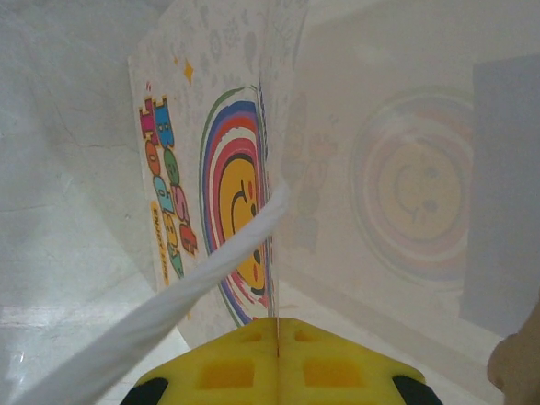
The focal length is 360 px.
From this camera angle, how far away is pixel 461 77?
0.21m

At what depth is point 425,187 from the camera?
221mm

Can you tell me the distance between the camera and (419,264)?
0.737 ft

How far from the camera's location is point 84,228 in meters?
0.29

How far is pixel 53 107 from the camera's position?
0.27 meters

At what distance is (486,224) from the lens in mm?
195

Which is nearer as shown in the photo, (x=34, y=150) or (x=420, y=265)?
(x=420, y=265)

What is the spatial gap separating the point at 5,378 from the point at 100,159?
7.27 inches

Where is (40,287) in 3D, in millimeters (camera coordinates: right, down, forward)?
(-180, 67, 283)

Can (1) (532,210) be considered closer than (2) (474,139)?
Yes

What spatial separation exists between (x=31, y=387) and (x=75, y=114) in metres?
0.22

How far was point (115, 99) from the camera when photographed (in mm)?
291

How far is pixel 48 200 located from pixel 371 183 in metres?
0.24

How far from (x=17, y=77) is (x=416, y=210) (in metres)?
0.29

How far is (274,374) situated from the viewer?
0.210 ft

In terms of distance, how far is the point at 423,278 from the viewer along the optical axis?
22.3cm

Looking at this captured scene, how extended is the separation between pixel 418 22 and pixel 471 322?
0.18 metres

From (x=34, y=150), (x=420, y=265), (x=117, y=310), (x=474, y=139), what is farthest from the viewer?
(x=117, y=310)

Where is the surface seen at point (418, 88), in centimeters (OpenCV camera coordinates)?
(9.4, -7.2, 22.6)

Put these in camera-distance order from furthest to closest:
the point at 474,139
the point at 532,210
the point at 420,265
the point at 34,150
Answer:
the point at 34,150 > the point at 420,265 > the point at 474,139 > the point at 532,210

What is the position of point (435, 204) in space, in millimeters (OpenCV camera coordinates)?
(101, 1, 217)

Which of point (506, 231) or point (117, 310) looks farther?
point (117, 310)

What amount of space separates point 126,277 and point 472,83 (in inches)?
11.68
